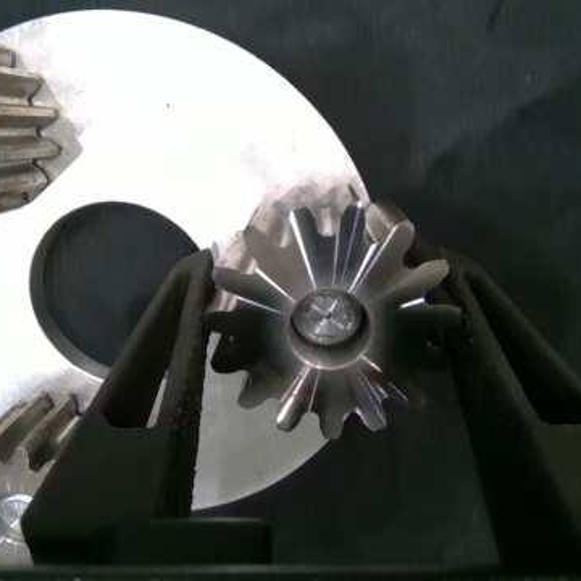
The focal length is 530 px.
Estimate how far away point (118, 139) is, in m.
0.12
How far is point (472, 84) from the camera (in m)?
0.12
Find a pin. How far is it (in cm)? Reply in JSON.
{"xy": [326, 320], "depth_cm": 9.9}
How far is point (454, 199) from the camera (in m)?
0.13
